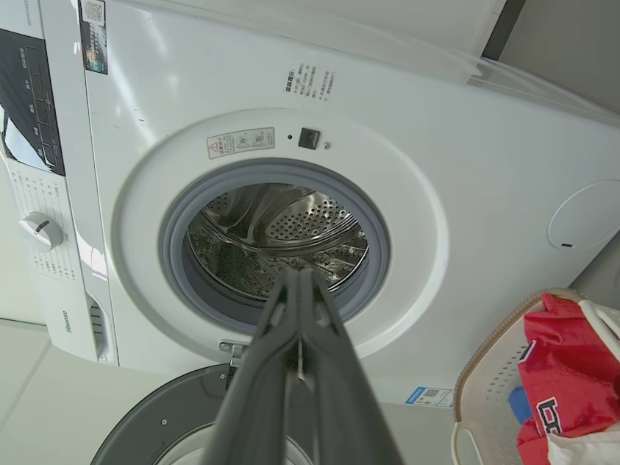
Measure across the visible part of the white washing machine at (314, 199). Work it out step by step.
True size ~ 80.5 cm
Edges: (6, 160), (610, 237)
Apparent size = sqrt((610 - 6)**2 + (237 - 160)**2) = 609 px
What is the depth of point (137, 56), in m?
0.353
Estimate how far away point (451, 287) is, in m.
0.550
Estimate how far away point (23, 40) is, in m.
0.346
